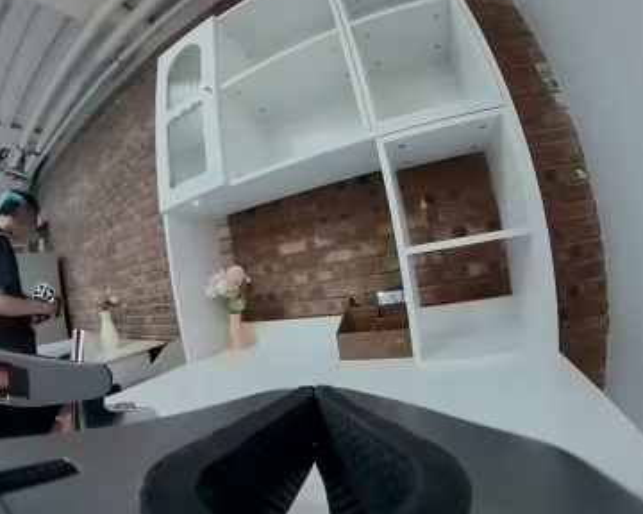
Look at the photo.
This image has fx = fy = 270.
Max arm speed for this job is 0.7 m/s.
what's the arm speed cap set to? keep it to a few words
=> 0.7 m/s
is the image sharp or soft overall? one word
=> soft
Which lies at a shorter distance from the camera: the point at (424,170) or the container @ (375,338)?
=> the container @ (375,338)
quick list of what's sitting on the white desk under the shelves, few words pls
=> pink vase with flowers, brown divided box
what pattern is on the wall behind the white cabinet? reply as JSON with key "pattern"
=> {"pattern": "brick"}
